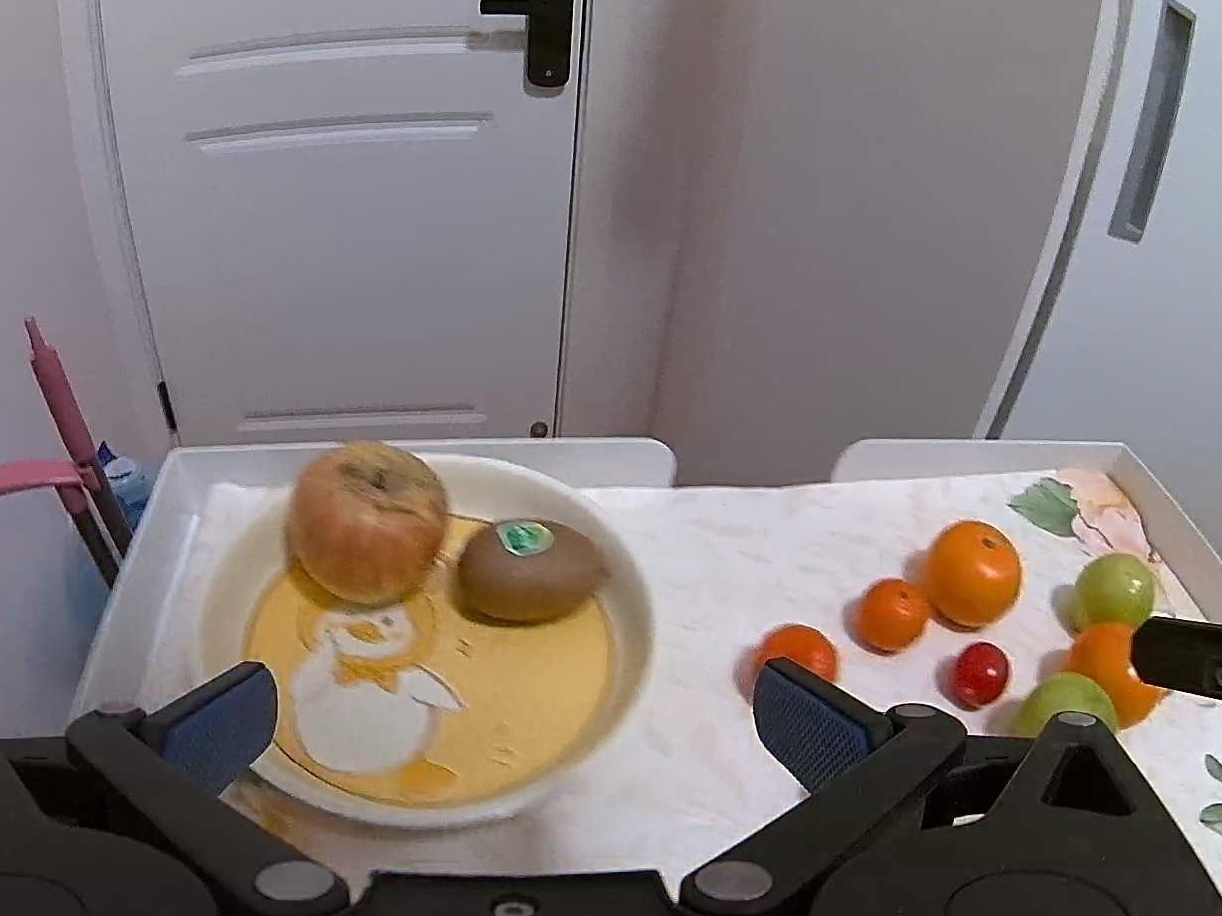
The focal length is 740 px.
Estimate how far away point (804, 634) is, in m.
0.300
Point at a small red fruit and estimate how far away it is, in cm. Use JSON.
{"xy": [982, 664], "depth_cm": 29.6}
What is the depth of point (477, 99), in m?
1.028
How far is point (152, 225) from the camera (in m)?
1.096
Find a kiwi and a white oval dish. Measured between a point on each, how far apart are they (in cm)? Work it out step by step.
Kiwi: pixel (522, 570), depth: about 31.3 cm
White oval dish: pixel (483, 488), depth: about 37.5 cm
Gap in the image plane: about 4.0 cm
Depth gap = 37.5 - 31.3 = 6.2 cm
Total distance = sqrt(gap in the image plane^2 + depth gap^2) = sqrt(4.0^2 + 6.2^2) = 7.4 cm
